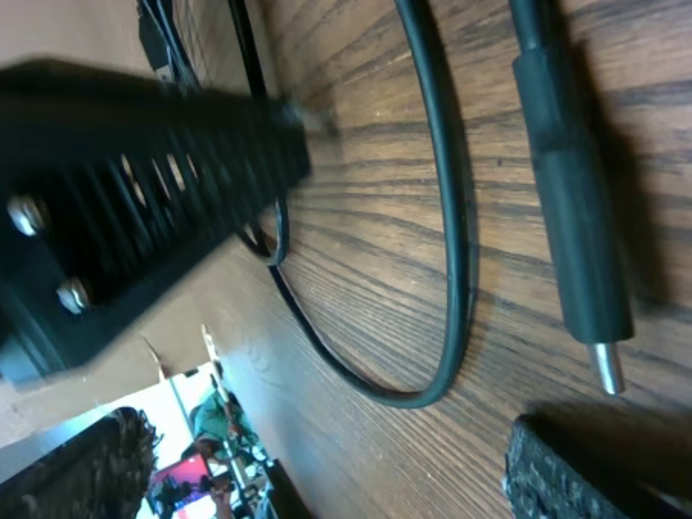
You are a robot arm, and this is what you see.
| pixel (x=548, y=97)-to-pixel (x=196, y=222) depth gap | 2 inches |
| pixel (x=39, y=340) to pixel (x=336, y=95) dist | 3 inches |
| pixel (x=109, y=163) depth | 4 inches |
| measured depth of pixel (x=502, y=417) | 4 inches |
| distance camera to pixel (x=427, y=267) | 4 inches |
